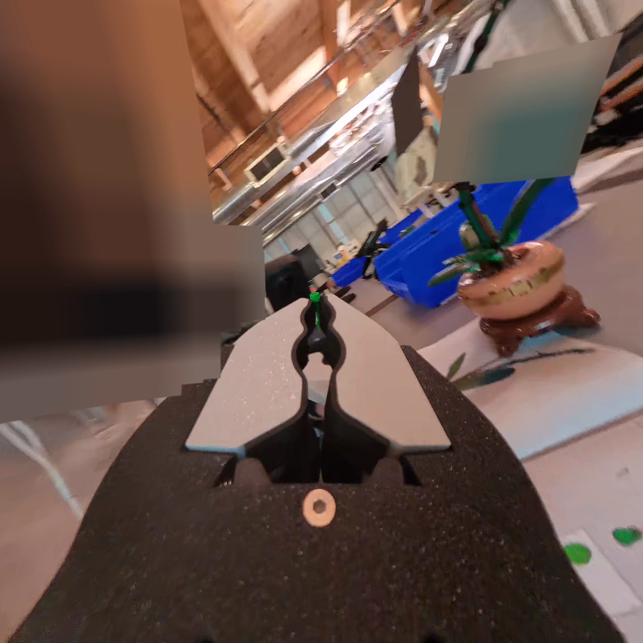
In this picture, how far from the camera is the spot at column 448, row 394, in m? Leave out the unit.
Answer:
0.08
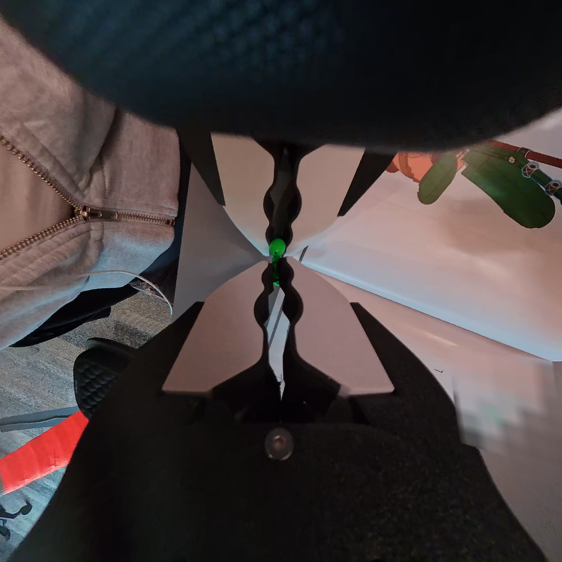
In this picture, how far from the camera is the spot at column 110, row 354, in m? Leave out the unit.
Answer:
0.33
